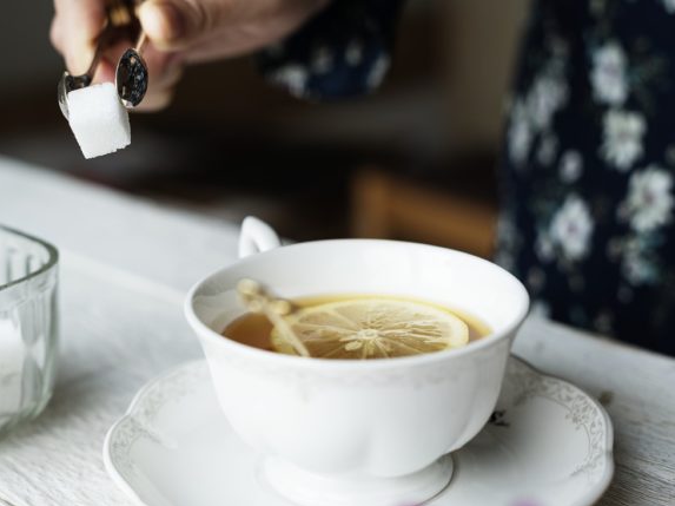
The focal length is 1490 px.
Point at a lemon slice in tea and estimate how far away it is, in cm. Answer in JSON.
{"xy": [371, 328], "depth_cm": 42.7}
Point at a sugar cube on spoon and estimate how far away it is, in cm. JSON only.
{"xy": [98, 119], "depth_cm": 44.7}
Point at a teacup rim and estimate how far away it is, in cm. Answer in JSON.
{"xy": [342, 361], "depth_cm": 37.8}
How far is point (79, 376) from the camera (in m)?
0.506
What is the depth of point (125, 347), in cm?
53.1
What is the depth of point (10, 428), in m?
0.463
